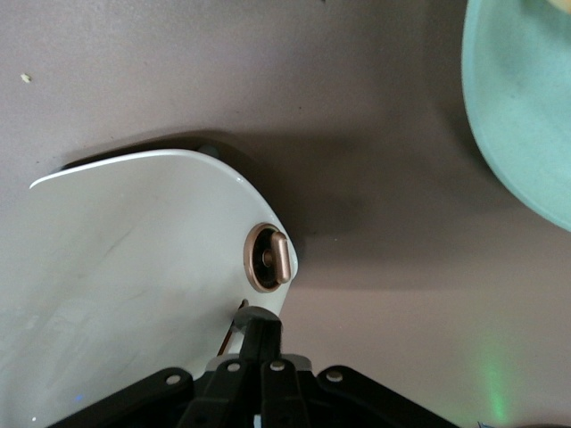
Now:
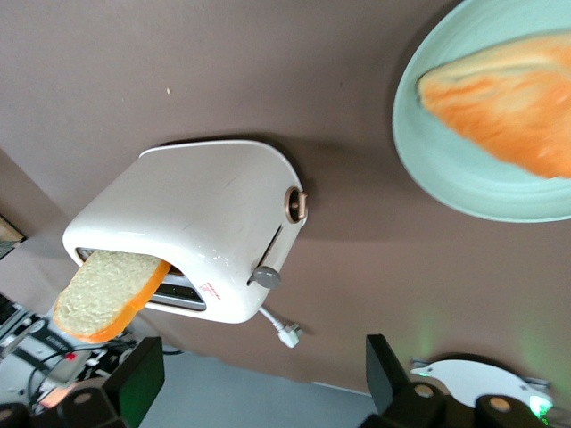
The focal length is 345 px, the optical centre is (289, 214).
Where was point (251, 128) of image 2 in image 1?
[175, 126]
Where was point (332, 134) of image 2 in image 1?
[321, 116]
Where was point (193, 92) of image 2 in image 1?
[63, 74]
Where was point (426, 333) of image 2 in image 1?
[504, 403]
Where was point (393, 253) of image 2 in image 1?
[451, 307]
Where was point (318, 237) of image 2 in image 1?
[325, 285]
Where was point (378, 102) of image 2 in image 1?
[415, 27]
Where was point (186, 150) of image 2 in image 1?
[78, 177]
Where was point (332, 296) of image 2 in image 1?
[356, 356]
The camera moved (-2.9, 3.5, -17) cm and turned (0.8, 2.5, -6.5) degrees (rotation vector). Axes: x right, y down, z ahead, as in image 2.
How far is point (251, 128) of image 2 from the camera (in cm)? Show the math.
In image 1: (175, 126)
Lens distortion: small
Without the rotation = (175, 126) rotated by (-0.8, -2.5, 6.5) degrees = (169, 117)
Parallax in x = 169 - 251 = -82 px
Pixels from centre = 169 - 289 = -120 px
Depth = (focal length * move right - pixels from centre * move ahead) / parallax = (345 * (-2.9) - (-120) * (-17)) / (-82) = (-1000.5 - 2040) / (-82) = -3040.5 / (-82) = 37.1 cm
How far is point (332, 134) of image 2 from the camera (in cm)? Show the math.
In image 1: (321, 116)
Lens distortion: small
Without the rotation = (321, 116) rotated by (-0.8, -2.5, 6.5) degrees = (316, 125)
Parallax in x = 316 - 332 = -16 px
Pixels from centre = 316 - 289 = 27 px
Depth = (focal length * move right - pixels from centre * move ahead) / parallax = (345 * (-2.9) - 27 * (-17)) / (-16) = (-1000.5 - (-459)) / (-16) = -541.5 / (-16) = 33.8 cm
